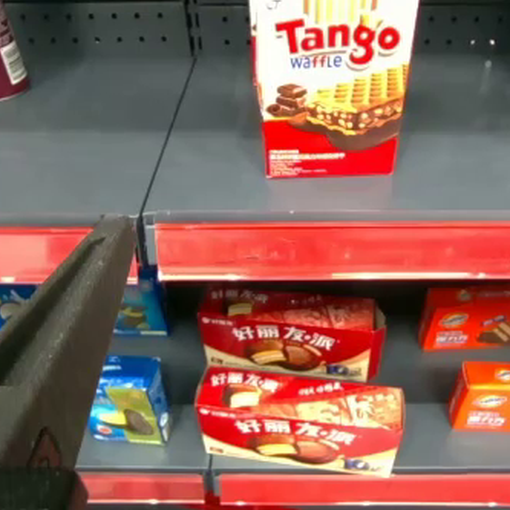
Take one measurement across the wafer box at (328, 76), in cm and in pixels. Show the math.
Actual size ≈ 9.8 cm
Edge pixels: (255, 76), (408, 76)
Size in pixels = 408 − 255 = 153 px
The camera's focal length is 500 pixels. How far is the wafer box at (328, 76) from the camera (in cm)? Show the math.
Depth = focal length × actual size / size in pixels = 500 × 9.8 / 153 = 32.0 cm
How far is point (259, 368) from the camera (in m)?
0.672
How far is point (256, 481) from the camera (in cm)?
57.3
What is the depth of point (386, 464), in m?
0.561
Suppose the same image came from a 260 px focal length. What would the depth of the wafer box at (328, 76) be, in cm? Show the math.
Depth = focal length × actual size / size in pixels = 260 × 9.8 / 153 = 16.7 cm
